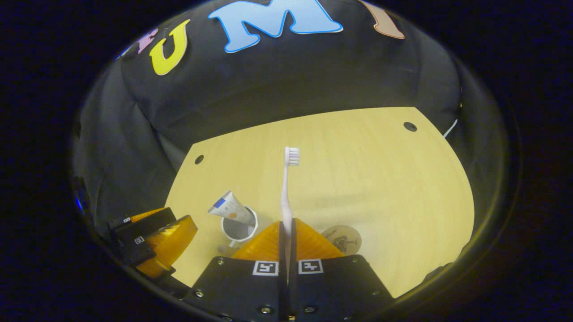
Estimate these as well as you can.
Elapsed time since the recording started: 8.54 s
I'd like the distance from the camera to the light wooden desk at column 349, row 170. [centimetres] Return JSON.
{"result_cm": 34.6}
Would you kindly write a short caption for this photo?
A robotic gripper holds a toothbrush above a desk with a mug and a tube on it.
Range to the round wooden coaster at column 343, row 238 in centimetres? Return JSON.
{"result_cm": 25.4}
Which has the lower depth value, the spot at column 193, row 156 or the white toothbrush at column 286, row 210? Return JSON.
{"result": "white toothbrush at column 286, row 210"}
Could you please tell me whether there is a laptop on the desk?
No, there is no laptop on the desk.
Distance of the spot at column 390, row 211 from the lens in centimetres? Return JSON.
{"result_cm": 24.4}
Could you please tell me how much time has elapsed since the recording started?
8.54 s
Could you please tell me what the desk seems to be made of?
Light-coloured wood
